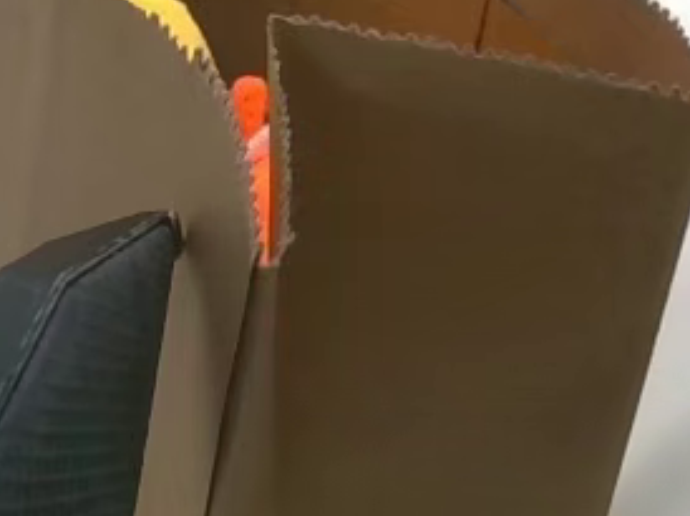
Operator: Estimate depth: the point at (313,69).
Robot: Around 0.103 m.
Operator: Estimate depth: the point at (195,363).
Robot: Around 0.111 m.
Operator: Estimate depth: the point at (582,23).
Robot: Around 0.138 m.
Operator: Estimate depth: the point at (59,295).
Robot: Around 0.074 m.
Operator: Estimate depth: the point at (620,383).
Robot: Around 0.141 m.
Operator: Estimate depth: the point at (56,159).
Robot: Around 0.129 m.
